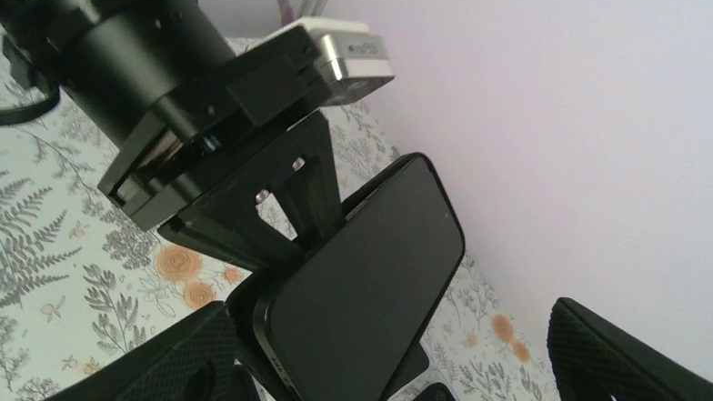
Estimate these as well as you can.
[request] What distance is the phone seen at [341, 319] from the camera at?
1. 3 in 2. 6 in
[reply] 2
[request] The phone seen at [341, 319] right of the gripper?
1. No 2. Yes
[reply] 1
